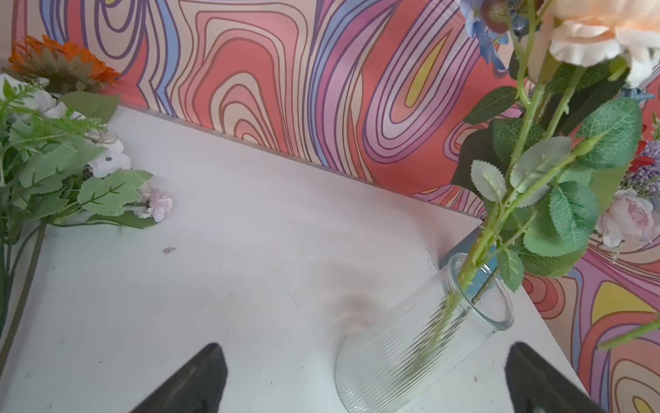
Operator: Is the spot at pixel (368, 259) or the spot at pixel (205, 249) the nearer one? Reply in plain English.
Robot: The spot at pixel (205, 249), by the look of it.
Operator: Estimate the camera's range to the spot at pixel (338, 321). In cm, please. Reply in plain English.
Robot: 39.2cm or so.
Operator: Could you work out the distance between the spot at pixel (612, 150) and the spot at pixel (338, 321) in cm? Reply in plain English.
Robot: It comes to 33.4cm.
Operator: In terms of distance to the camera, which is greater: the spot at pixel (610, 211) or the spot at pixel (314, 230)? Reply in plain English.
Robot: Looks like the spot at pixel (314, 230).
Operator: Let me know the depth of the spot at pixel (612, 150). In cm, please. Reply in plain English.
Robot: Roughly 15.3cm from the viewpoint.
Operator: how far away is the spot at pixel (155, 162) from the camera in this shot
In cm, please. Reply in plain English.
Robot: Looks like 43.0cm.
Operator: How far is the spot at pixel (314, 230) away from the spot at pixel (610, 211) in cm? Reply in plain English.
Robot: Roughly 39.4cm.
